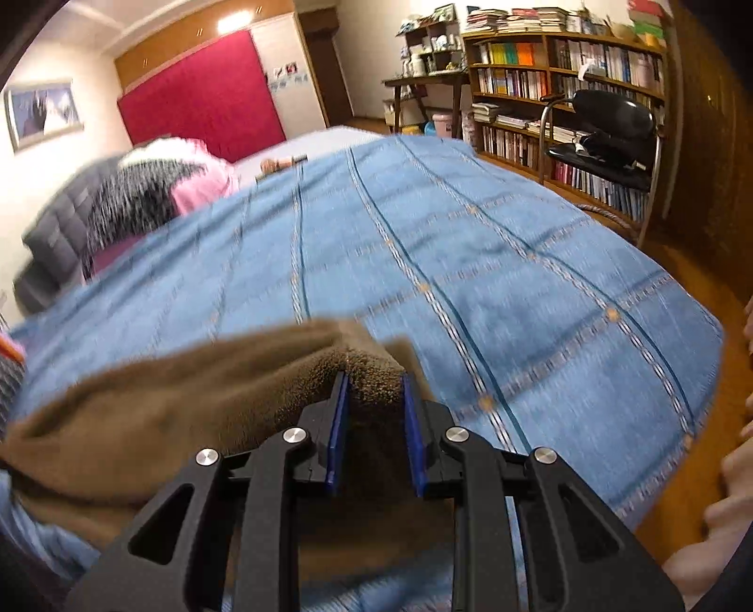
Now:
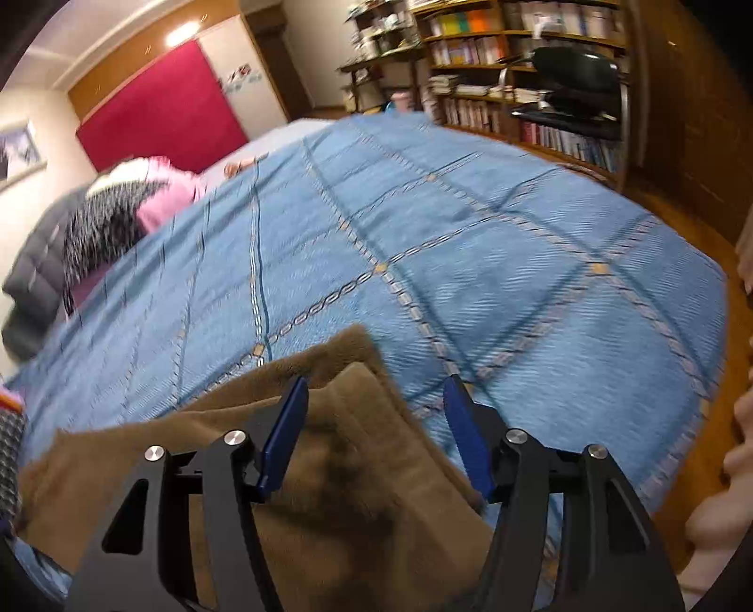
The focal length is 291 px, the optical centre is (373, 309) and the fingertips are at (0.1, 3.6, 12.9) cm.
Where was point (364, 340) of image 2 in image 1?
[406, 350]
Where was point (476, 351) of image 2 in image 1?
[503, 373]
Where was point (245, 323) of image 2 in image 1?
[285, 319]
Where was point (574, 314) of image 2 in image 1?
[588, 352]
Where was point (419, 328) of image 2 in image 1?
[454, 346]
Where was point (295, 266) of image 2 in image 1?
[338, 273]
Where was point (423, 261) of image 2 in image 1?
[462, 287]
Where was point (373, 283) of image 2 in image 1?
[416, 300]
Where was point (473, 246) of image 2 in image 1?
[506, 280]
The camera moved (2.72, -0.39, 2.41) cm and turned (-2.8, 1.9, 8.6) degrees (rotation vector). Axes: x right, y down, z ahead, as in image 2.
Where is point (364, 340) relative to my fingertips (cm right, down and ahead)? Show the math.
Match in image 1: (406, 350)
Lens distortion: small
Without the rotation = (406, 350) rotated by (2.8, -1.9, -8.6) degrees = (401, 331)
Parallax in x = 401 - 364 = 37 px
Pixels from centre = 401 - 373 = 28 px
Depth = (focal length * move right - pixels from centre * move ahead) / parallax = (291 * 2.72 - 28 * 2.41) / 37 = (791.52 - 67.48) / 37 = 724.04 / 37 = 19.6 cm
Right of the camera = (x - centre x) * depth / focal length = (364 - 373) * 19.6 / 291 = -0.6 cm
Down from the camera = (y - centre y) * depth / focal length = (340 - 309) * 19.6 / 291 = 2.1 cm
From the fingertips = (right, down, depth) - fingertips = (-0.6, 2.1, 19.6) - (0.1, 3.6, 12.9) = (-0.7, -1.5, 6.7) cm
Would closing now pinch that exact spot? no
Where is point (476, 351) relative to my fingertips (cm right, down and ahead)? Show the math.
Match in image 1: (503, 373)
Lens distortion: too large to triangulate
Depth ≈ 17.0 cm
Right of the camera ≈ 6.4 cm
Down from the camera ≈ 2.6 cm
From the fingertips = (right, down, depth) - fingertips = (6.4, 2.6, 17.0) - (0.1, 3.6, 12.9) = (6.3, -1.0, 4.1) cm
Would closing now pinch that exact spot? no
